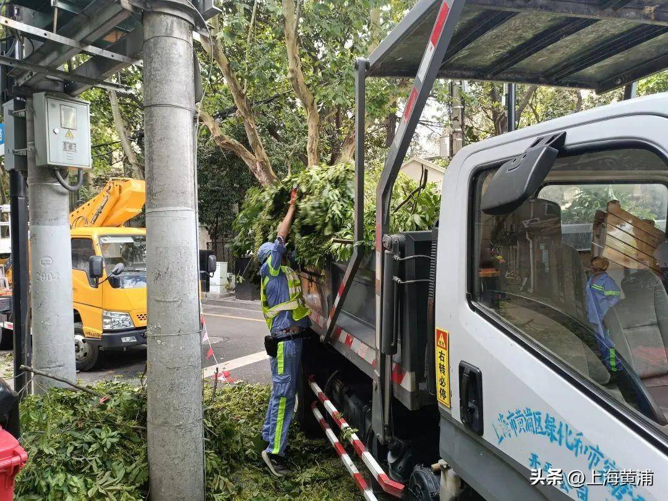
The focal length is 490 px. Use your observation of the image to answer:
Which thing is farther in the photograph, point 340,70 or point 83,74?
point 340,70

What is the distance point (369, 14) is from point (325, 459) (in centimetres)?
670

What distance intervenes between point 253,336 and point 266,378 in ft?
9.86

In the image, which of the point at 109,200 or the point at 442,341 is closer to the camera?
the point at 442,341

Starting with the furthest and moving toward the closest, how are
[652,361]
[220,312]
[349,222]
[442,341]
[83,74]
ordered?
[220,312]
[83,74]
[349,222]
[442,341]
[652,361]

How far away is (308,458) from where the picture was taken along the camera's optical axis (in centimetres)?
399

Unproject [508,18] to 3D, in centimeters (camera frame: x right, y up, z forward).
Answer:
(88, 118, 248)

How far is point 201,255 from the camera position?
9008 millimetres

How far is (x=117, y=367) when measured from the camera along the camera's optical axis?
752 centimetres

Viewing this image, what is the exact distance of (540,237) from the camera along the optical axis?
5.93 feet

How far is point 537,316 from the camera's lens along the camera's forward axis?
1.75m

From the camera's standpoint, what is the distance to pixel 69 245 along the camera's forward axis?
4.52m

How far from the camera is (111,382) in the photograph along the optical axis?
4.40m

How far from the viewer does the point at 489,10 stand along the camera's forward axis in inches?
93.9

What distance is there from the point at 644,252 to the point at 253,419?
3817 mm

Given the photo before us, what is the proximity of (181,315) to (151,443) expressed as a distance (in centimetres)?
82

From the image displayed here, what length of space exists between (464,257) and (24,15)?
3.95 metres

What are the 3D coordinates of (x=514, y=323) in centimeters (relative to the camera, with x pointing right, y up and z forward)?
(67, -27, 180)

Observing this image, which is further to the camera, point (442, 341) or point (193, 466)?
point (193, 466)

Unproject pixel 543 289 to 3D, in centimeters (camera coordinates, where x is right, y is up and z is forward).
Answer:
(75, -14, 176)

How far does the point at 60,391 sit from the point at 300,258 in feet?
7.35

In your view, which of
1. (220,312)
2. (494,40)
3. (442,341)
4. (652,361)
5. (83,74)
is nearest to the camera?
(652,361)

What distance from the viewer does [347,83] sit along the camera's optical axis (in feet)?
24.7
